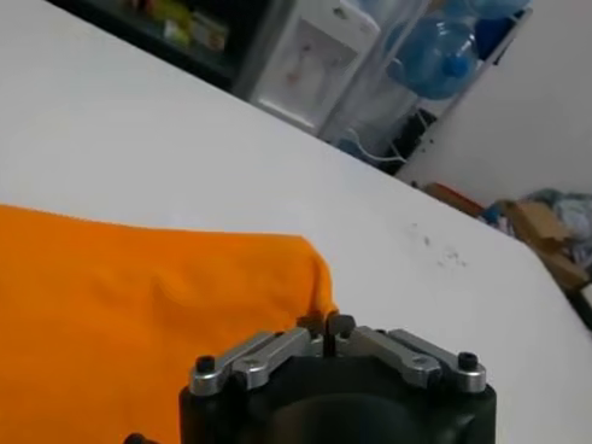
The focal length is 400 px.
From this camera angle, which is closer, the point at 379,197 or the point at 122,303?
the point at 122,303

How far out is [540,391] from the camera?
1.485 ft

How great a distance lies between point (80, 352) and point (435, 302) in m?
0.38

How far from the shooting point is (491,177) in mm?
2202

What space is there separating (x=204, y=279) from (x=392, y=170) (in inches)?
63.71

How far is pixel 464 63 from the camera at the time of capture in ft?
4.27

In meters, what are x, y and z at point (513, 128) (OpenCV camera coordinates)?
(1.123, -0.482, 2.013)

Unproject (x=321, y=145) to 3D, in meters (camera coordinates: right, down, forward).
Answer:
(0.040, -0.120, 0.625)

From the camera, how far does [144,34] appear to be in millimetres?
1394

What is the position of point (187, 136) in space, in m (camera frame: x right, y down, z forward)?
(-0.124, -0.097, 0.458)

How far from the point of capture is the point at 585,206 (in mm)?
2167

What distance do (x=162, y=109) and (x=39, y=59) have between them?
12.9 centimetres

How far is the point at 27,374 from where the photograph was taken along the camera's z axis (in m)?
0.24

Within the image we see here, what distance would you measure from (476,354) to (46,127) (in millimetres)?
499

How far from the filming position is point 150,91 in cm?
48.5

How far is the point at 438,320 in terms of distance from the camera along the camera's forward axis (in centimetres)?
45.3

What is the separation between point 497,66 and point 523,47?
0.13m

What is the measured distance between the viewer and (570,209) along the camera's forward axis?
2.17 metres

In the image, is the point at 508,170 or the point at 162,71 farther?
the point at 508,170

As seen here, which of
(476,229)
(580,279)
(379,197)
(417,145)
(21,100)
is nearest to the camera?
(21,100)

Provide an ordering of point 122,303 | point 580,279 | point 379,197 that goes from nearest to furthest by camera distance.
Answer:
point 122,303
point 379,197
point 580,279

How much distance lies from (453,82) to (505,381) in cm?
118.4

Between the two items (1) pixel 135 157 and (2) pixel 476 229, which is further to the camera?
(2) pixel 476 229
